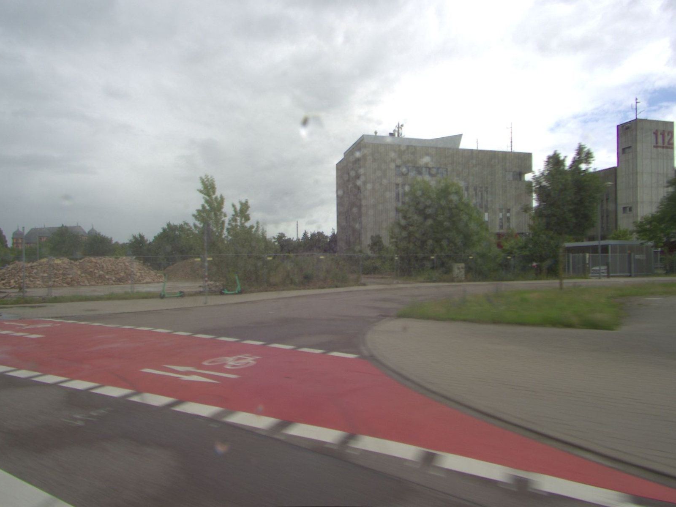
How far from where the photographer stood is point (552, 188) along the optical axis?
18012 mm

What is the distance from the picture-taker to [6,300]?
57.4ft

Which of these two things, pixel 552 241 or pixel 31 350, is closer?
pixel 31 350

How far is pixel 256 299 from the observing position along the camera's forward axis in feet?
61.4

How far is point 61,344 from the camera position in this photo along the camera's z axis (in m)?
7.57

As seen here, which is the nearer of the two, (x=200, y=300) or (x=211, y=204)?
(x=200, y=300)

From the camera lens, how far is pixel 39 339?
8098mm

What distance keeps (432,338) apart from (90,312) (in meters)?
11.6

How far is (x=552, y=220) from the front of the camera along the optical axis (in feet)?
64.1

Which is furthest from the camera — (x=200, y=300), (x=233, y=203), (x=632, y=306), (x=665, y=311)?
(x=233, y=203)

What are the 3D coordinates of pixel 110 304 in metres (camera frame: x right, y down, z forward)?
(-9.11, 1.96, 16.21)

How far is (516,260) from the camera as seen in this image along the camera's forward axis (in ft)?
110

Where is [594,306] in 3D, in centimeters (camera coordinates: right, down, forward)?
(684, 135, 1134)

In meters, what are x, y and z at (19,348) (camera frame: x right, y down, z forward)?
(-5.75, 1.65, 7.22)

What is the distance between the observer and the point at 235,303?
1683 cm

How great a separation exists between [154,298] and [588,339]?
16690mm

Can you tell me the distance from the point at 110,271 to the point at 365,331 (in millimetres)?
31638

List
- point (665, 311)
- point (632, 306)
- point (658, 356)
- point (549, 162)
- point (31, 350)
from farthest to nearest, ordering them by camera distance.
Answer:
point (549, 162) > point (632, 306) > point (665, 311) > point (31, 350) > point (658, 356)

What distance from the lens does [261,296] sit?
19.8 m

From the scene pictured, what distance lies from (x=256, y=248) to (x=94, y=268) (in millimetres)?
16910

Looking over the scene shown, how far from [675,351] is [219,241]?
20350 millimetres

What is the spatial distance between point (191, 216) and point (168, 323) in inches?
508

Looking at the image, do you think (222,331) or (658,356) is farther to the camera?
(222,331)
